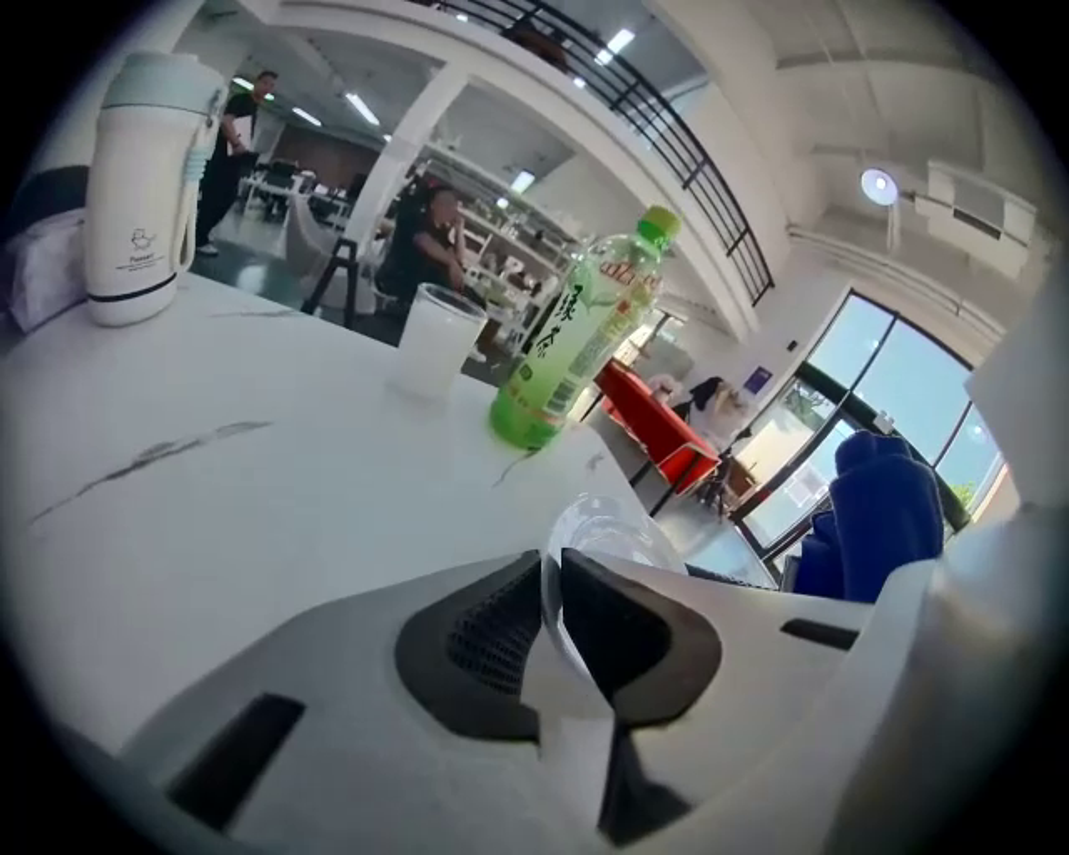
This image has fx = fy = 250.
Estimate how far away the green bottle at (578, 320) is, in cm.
18.2
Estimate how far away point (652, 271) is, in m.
0.153
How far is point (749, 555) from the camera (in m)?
2.747
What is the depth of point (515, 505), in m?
0.172
